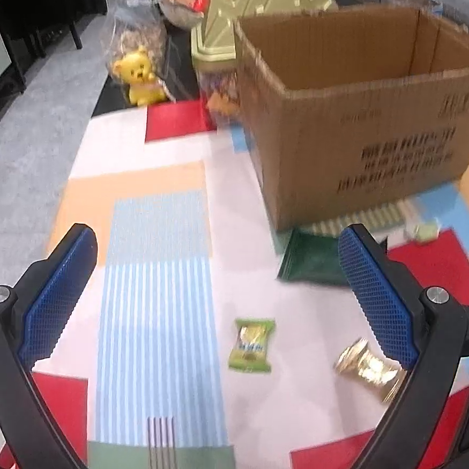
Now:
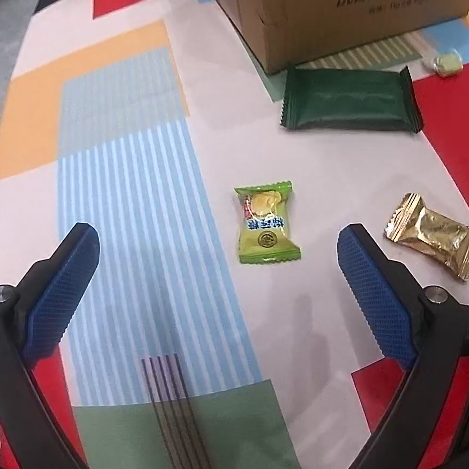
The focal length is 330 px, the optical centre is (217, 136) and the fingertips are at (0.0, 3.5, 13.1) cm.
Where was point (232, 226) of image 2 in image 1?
[228, 343]
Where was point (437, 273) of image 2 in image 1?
[368, 396]
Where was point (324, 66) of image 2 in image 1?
[322, 231]
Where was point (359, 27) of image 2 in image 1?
[355, 201]
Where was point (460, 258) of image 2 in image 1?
[387, 389]
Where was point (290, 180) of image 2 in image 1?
[275, 319]
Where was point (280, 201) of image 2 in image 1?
[264, 332]
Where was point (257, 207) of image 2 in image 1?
[247, 335]
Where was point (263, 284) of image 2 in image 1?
[241, 384]
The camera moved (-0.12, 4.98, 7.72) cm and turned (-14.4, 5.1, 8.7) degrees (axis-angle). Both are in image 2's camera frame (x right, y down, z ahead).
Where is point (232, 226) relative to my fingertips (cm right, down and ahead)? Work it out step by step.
Same point in image 1: (228, 343)
Lens distortion: too large to triangulate
Estimated depth ≈ 17.6 cm
Right of the camera = (x − centre x) × depth / focal length = (232 − 217) × 17.6 / 330 = 0.8 cm
Down from the camera = (y − centre y) × depth / focal length = (226 − 136) × 17.6 / 330 = 4.8 cm
Offset = (right, down, depth) − fingertips = (0.8, 4.8, 17.6) − (0.0, 3.5, 13.1) = (0.8, 1.3, 4.5) cm
Between the fingers? no
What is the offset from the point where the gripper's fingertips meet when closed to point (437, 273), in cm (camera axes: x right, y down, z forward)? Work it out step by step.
Same point in image 1: (368, 396)
Lens distortion: too large to triangulate
Estimated depth ≈ 13.8 cm
Right of the camera ≈ 11.8 cm
Down from the camera ≈ 7.3 cm
Offset = (right, down, depth) − fingertips = (11.8, 7.3, 13.8) − (0.0, 3.5, 13.1) = (11.8, 3.8, 0.7) cm
Between the fingers? no
